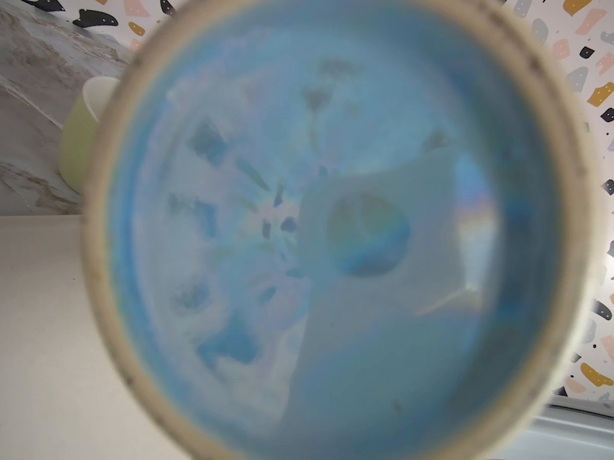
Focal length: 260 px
Operator: Calculate the distance from the spot at pixel (607, 76) to the spot at pixel (606, 345).
A: 149.6 cm B: 49.4 cm C: 86.0 cm
Robot: B: 49.4 cm
Operator: What is the true 3D distance from the spot at pixel (111, 437) to the spot at pixel (75, 337)?
A: 8.6 cm B: 4.4 cm
Robot: A: 8.6 cm
Operator: Compared with the spot at pixel (84, 431), is the spot at pixel (73, 268) closer to the camera?
A: No B: Yes
Robot: A: No
